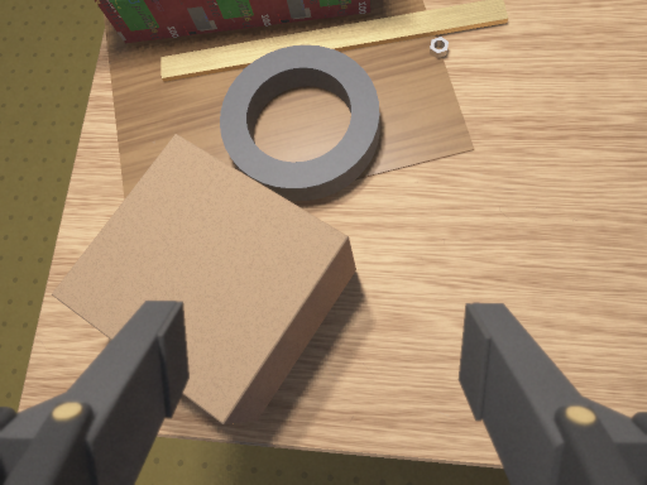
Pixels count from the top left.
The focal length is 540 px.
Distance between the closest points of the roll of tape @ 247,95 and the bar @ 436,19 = 0.6 centimeters
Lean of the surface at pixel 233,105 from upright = 90 degrees
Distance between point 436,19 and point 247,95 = 15.9 centimeters
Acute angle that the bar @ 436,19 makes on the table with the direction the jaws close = 7 degrees
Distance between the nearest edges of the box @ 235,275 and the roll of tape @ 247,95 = 1.3 centimeters
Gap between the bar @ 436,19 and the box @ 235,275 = 9.5 centimeters
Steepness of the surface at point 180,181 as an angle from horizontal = 0 degrees
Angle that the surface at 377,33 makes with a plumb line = 89 degrees
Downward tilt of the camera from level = 72 degrees
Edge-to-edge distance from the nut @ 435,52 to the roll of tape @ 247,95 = 5.6 centimeters
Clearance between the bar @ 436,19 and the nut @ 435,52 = 0.7 centimeters
